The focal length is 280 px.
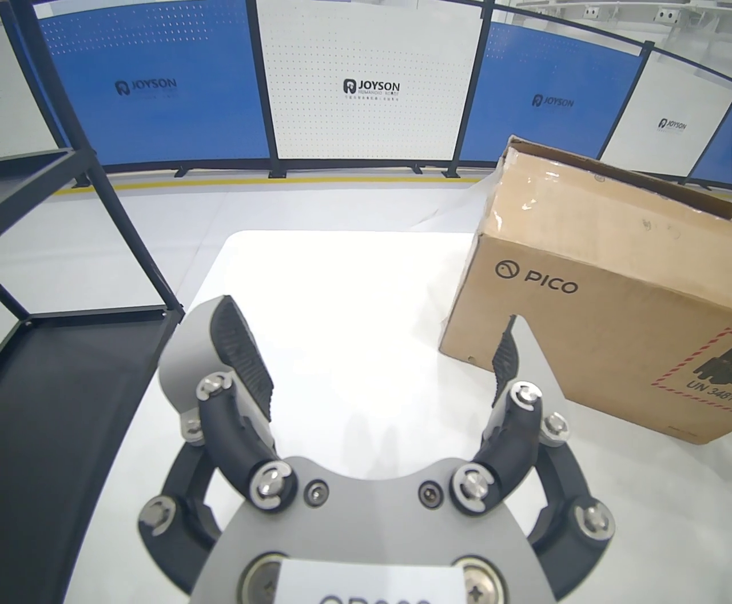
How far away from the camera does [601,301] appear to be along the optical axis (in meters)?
0.20

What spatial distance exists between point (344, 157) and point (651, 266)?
2349 millimetres

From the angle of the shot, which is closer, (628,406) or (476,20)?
(628,406)

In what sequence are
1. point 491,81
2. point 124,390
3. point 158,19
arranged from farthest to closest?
point 491,81, point 158,19, point 124,390

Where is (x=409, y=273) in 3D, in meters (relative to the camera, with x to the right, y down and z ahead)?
(0.056, -0.045, 0.434)

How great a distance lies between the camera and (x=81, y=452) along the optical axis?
15.68 inches

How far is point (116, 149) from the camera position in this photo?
186.8cm

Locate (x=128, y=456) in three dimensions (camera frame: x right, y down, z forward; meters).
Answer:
(-0.216, 0.135, 0.225)

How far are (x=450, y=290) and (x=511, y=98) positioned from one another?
94.94 inches

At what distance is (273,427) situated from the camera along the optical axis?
251 mm

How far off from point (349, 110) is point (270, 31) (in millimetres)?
659

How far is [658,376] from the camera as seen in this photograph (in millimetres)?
224

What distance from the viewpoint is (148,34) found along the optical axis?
1479 mm

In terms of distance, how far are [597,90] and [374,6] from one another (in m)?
1.85

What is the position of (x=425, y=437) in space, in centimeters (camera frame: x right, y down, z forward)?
(4.8, 12.7, 25.5)

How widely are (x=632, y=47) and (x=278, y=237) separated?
10.279 ft

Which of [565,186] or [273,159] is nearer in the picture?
[565,186]

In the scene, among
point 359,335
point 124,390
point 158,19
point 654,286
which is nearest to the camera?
point 654,286

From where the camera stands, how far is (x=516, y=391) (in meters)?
0.09

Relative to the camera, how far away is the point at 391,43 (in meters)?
1.71

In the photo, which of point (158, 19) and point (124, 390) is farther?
point (158, 19)

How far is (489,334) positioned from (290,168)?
2.35m

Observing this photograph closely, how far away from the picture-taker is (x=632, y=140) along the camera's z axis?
230.9cm
